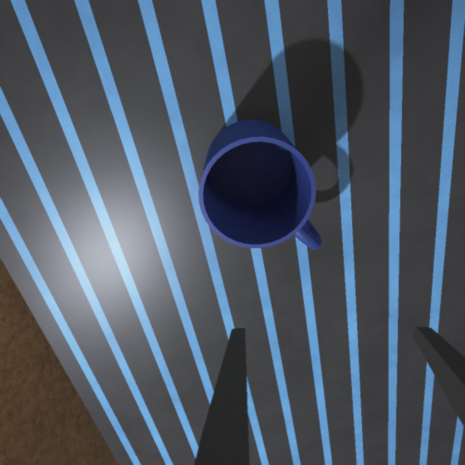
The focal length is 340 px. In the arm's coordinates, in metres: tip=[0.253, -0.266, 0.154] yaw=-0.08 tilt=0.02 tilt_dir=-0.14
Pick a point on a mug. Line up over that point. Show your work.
Mug: at (257, 188)
Spot straight below the gripper: (272, 184)
Gap right in the picture ~ -0.014 m
Gap up in the picture ~ -0.002 m
Picture right, in the arm's axes = (cos(yaw), sin(yaw)) = (cos(-0.08), sin(-0.08)) = (0.997, -0.080)
Picture up, in the arm's axes = (-sin(yaw), cos(yaw)) = (0.080, 0.997)
Move = gap right * picture right + gap up * picture up = -0.014 * (0.997, -0.080) + (-0.002) * (0.080, 0.997) = (-0.014, -0.001) m
New position = tip + move = (0.253, -0.266) + (-0.014, -0.001) = (0.239, -0.267) m
Length of the move = sqrt((-0.014)**2 + (-0.001)**2) = 0.014 m
Lined up to begin with (within 0.02 m)? 0.014 < 0.02, so yes
